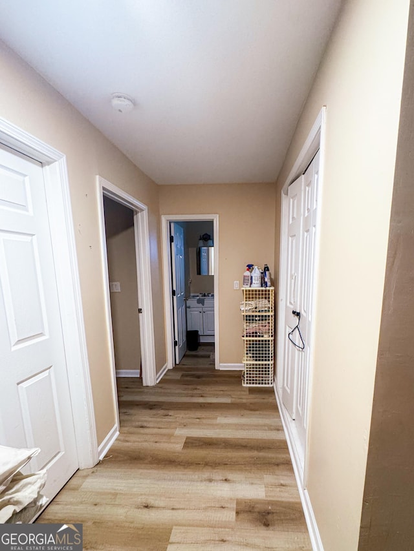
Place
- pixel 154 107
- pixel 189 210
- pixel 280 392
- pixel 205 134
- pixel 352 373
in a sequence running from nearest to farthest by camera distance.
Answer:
1. pixel 352 373
2. pixel 154 107
3. pixel 205 134
4. pixel 280 392
5. pixel 189 210

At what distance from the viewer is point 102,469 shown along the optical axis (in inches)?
59.9

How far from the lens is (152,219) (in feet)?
8.56

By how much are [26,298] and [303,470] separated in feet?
6.35

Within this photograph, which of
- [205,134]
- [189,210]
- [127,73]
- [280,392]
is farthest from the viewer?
[189,210]

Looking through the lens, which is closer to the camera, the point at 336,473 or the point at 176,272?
the point at 336,473

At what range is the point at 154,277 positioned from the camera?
8.71 feet

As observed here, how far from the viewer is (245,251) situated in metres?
2.79

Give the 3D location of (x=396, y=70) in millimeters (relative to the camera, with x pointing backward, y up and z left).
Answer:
(-520, 495, -456)

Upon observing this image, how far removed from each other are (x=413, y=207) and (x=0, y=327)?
1653 mm

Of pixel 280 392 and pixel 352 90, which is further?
pixel 280 392

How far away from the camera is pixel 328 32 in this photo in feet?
2.97

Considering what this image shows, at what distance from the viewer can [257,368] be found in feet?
8.46

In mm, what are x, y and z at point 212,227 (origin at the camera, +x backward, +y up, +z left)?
(-4254, 958, -109)

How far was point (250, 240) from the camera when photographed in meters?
2.77

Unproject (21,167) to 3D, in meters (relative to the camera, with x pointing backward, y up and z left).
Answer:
(-1.14, 0.57, 0.98)

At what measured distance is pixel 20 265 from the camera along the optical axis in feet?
3.76

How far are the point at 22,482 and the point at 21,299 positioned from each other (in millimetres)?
823

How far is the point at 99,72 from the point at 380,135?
1314 millimetres

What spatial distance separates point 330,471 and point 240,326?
6.49 ft

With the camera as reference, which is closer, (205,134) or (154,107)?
(154,107)

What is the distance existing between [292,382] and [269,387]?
32.5 inches

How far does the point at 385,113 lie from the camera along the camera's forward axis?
56 centimetres
